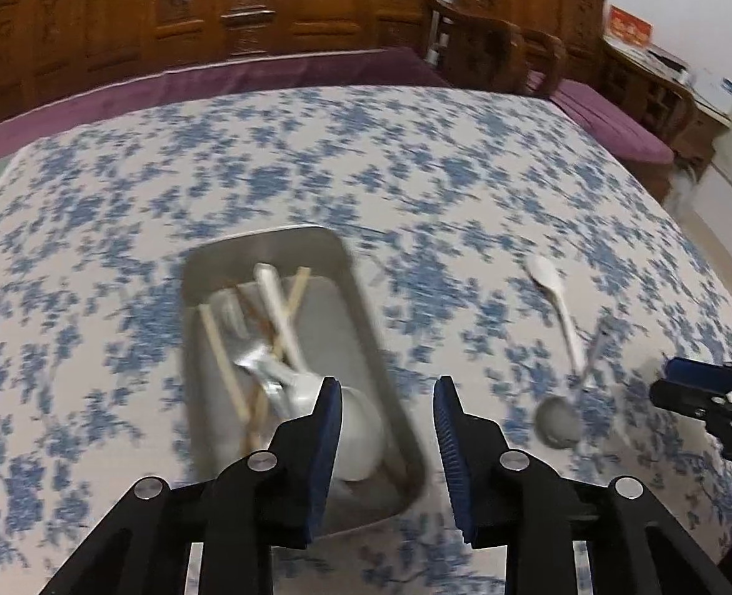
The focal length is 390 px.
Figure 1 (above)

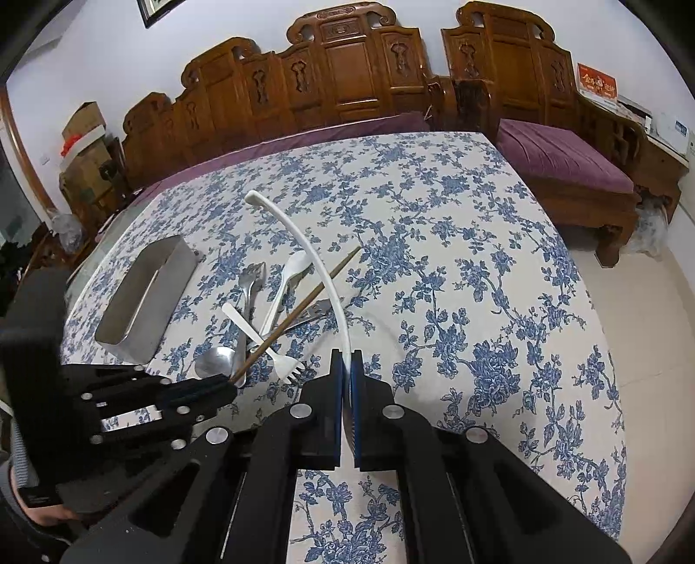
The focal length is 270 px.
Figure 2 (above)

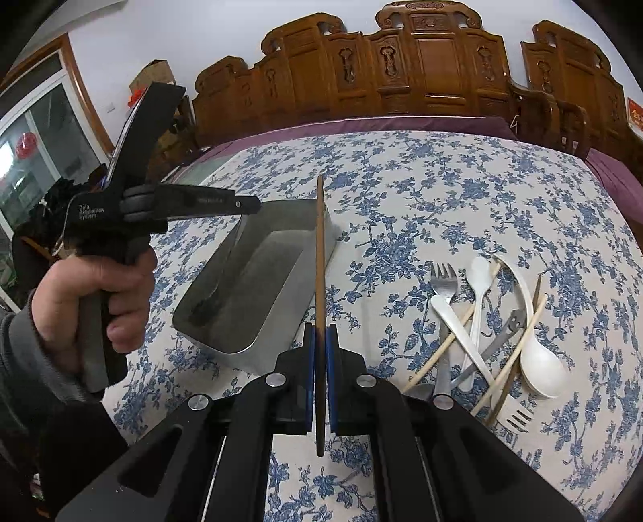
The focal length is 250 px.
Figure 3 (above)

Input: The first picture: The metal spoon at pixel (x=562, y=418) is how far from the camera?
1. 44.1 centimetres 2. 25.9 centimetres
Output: 2. 25.9 centimetres
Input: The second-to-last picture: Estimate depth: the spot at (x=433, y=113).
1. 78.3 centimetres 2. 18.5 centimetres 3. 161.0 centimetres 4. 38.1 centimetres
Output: 1. 78.3 centimetres
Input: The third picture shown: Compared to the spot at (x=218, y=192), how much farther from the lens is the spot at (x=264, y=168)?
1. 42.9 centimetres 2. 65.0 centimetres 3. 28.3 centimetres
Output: 1. 42.9 centimetres
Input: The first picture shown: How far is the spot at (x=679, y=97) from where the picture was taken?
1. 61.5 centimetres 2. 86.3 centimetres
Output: 2. 86.3 centimetres
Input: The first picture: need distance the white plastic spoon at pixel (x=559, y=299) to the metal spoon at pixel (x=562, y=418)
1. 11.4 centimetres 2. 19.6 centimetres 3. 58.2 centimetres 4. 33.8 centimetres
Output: 1. 11.4 centimetres
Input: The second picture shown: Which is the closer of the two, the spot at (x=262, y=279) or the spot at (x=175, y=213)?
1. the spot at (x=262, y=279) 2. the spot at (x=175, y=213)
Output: 1. the spot at (x=262, y=279)
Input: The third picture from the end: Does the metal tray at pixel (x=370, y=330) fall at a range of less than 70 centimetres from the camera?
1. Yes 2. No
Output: 1. Yes
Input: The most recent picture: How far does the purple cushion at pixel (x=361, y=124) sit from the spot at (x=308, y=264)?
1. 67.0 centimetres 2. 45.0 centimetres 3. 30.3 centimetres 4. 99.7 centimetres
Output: 4. 99.7 centimetres
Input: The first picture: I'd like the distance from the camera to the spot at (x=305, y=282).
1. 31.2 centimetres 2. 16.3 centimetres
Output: 1. 31.2 centimetres
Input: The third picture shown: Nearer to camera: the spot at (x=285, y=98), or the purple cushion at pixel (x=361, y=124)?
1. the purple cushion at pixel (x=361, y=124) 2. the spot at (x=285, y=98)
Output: 1. the purple cushion at pixel (x=361, y=124)
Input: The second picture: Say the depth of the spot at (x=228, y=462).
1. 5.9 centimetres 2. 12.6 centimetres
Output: 1. 5.9 centimetres
